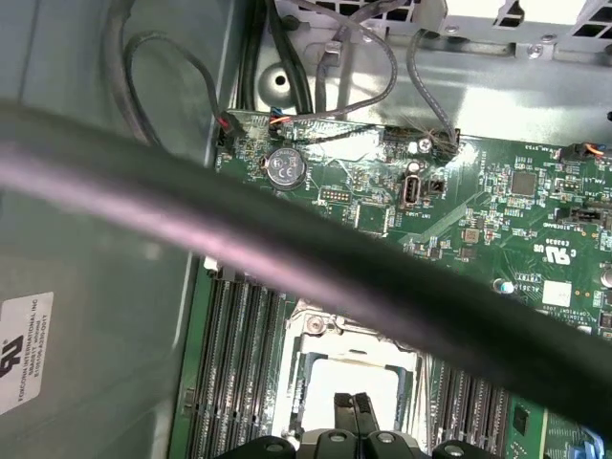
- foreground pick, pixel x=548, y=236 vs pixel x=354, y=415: Pixel x=354, y=415
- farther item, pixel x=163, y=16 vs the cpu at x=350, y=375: The cpu at x=350, y=375
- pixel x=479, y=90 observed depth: 21 cm
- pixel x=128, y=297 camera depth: 15 cm
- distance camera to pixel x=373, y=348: 19 cm
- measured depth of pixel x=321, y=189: 20 cm
